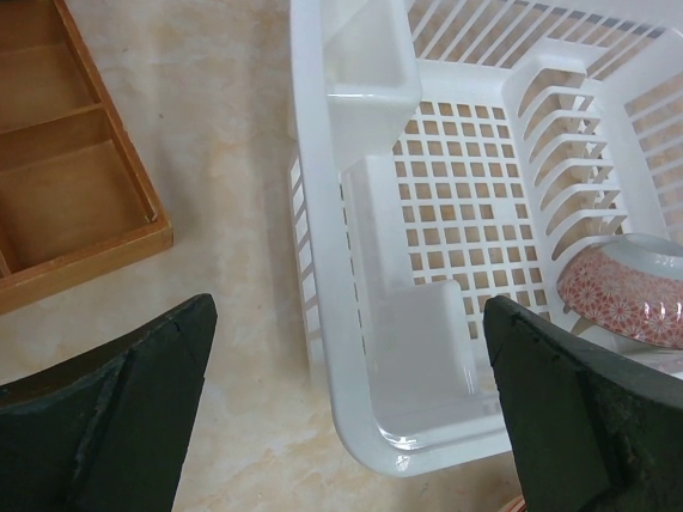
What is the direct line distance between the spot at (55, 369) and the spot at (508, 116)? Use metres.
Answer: 0.447 m
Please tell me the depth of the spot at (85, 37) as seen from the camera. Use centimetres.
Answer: 33.9 cm
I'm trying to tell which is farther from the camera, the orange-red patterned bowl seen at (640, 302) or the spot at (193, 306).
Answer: the orange-red patterned bowl seen at (640, 302)
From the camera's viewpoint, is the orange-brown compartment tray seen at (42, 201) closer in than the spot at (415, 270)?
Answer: yes
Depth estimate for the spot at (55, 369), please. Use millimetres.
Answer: 91 mm
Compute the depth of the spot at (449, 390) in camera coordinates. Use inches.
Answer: 10.9 in
